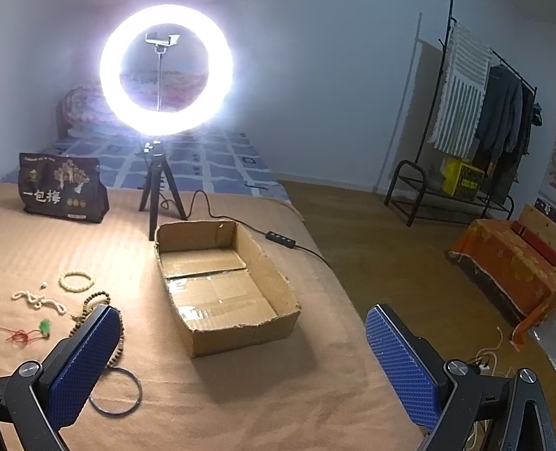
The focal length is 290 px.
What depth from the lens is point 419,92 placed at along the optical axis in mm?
1939

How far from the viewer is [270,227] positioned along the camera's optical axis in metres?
0.726

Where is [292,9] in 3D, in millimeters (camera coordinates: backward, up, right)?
(-1451, 1329, 131)

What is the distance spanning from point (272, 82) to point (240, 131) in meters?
0.379

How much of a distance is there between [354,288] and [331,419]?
0.864 meters

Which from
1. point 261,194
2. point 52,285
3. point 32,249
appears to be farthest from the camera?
point 261,194

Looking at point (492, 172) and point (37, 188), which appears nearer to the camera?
point (37, 188)

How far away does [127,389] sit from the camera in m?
0.279

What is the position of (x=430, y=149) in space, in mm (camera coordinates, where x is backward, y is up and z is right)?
(-2016, 580, 1212)

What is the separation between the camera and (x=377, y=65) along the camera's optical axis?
176.3 cm

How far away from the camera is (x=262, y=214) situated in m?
0.775

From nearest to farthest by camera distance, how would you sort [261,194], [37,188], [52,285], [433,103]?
[52,285] < [37,188] < [261,194] < [433,103]

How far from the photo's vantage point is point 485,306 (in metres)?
1.181

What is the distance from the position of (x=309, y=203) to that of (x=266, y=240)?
3.829 feet

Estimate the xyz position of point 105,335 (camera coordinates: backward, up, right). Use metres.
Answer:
(-0.088, -0.041, -0.062)

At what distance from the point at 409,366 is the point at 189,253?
0.512 metres

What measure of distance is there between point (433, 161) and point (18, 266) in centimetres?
250.2

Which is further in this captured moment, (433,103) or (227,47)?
(433,103)

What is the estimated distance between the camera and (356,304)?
105.3cm

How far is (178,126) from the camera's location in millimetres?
519

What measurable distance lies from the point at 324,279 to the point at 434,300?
0.874 m

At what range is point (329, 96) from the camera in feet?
5.947
